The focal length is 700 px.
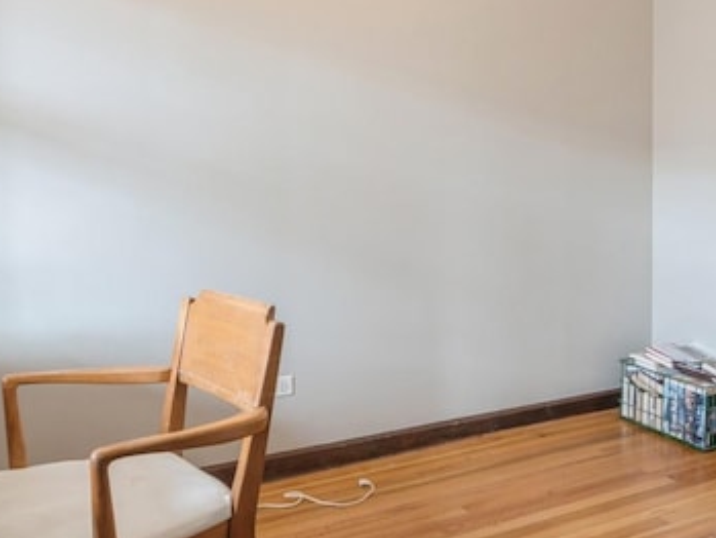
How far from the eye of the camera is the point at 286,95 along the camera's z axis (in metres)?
2.71

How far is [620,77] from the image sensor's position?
3.42 metres

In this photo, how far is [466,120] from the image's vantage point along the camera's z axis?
10.0 ft

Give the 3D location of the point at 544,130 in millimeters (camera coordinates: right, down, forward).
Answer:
(890, -660, 3247)

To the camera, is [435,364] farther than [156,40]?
Yes

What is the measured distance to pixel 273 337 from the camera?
1594 mm

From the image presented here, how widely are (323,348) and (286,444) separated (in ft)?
1.30

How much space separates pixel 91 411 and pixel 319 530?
0.89 m

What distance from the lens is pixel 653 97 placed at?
11.5 ft

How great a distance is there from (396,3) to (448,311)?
1.35 meters

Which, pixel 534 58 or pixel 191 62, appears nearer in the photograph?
pixel 191 62

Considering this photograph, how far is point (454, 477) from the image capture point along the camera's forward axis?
283 cm

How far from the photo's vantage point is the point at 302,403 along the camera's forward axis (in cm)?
287

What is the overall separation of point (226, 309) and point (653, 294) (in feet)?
8.56

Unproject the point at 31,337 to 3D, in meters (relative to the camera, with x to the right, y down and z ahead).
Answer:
(-1.09, 0.22, 2.46)

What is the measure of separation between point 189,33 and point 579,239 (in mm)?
2033

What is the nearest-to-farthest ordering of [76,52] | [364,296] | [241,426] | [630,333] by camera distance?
[241,426] < [76,52] < [364,296] < [630,333]

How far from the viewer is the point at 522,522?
8.07ft

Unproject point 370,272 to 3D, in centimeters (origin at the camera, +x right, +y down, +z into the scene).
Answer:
(6, 1, 294)

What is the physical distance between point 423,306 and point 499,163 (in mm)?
745

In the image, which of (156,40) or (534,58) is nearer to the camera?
(156,40)

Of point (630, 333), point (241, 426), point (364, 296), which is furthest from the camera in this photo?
point (630, 333)

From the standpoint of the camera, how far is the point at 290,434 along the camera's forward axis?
9.41 feet
